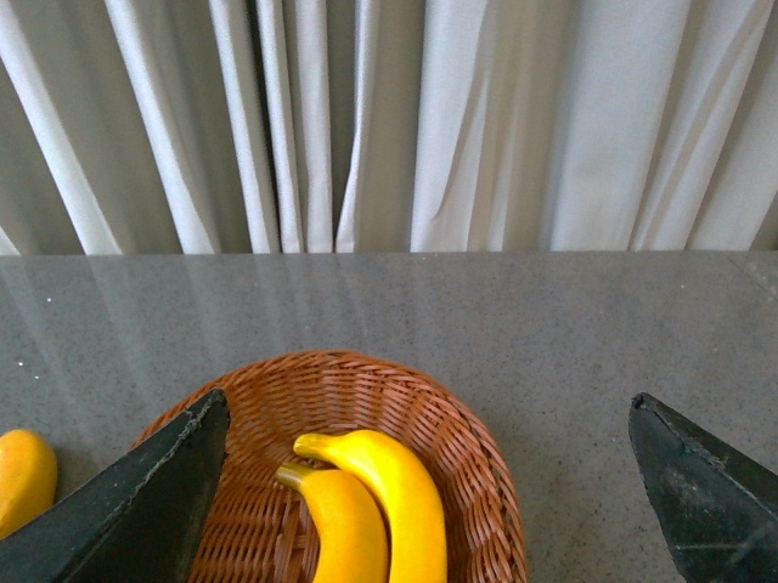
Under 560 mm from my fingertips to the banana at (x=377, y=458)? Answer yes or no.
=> yes
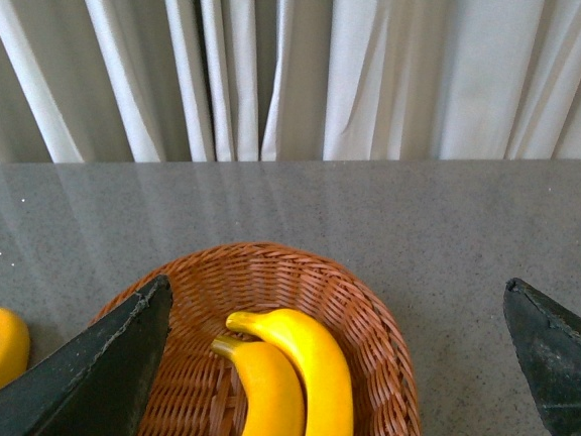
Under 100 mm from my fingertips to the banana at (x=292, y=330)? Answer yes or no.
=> no
